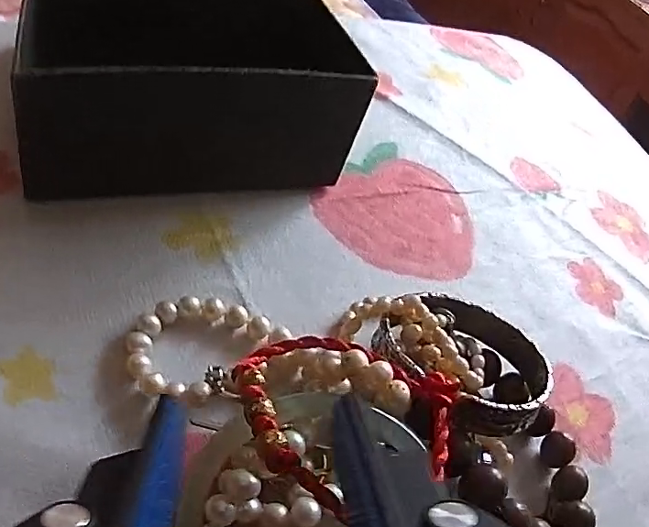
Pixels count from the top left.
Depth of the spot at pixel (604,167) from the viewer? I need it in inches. 13.5 inches
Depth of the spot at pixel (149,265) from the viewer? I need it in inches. 7.3 inches
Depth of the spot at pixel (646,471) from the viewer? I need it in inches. 7.6 inches
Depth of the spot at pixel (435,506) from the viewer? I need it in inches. 3.2 inches
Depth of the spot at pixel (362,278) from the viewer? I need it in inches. 8.3 inches
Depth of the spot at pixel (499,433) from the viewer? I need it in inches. 6.1 inches
